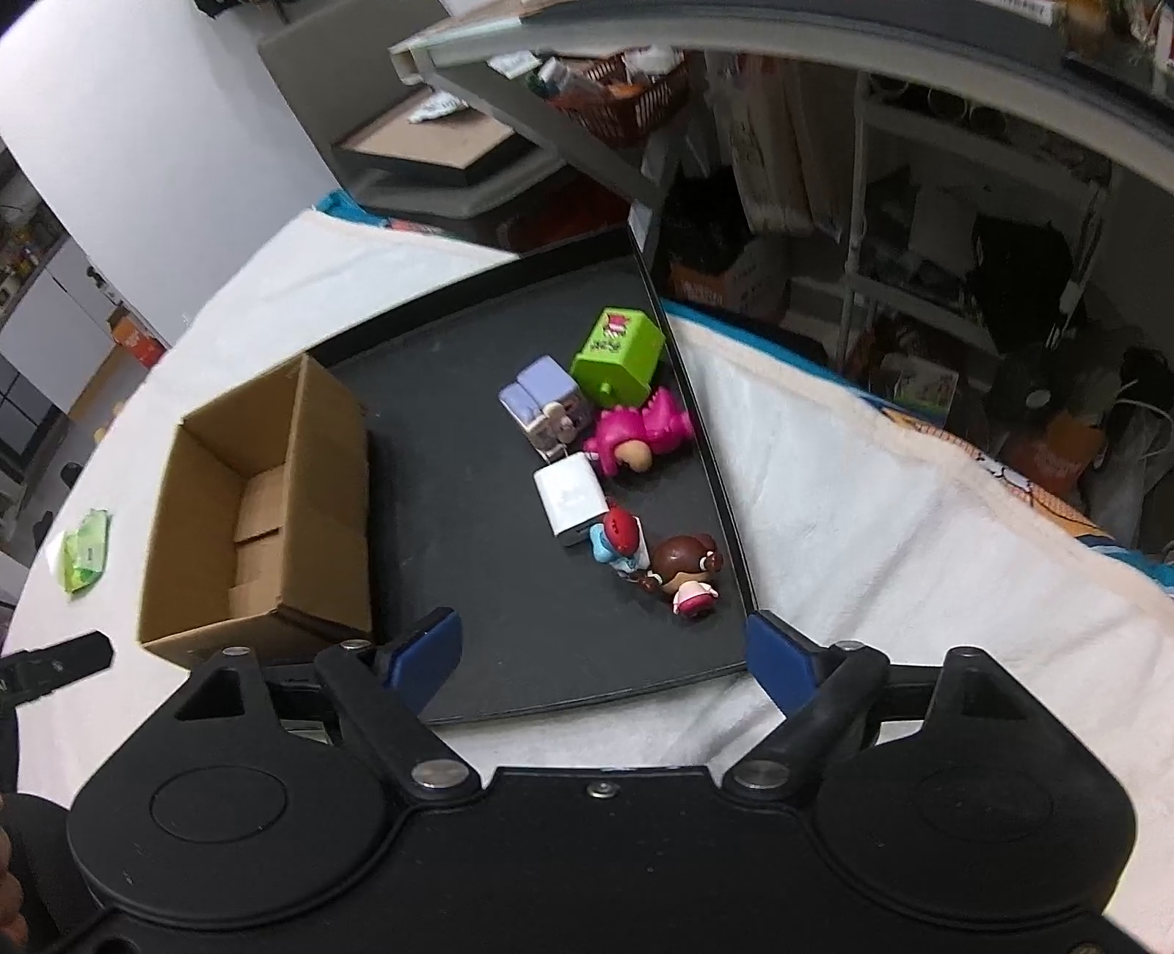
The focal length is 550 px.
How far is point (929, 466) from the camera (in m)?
0.279
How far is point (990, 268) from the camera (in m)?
0.495
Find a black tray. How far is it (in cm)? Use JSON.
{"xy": [477, 588], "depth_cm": 32.8}
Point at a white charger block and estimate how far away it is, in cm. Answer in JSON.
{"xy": [571, 494], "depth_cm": 32.3}
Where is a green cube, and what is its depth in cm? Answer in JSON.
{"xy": [616, 347], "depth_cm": 32.7}
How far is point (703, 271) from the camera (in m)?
0.761
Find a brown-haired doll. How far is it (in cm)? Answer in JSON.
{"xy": [686, 574], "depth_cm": 27.9}
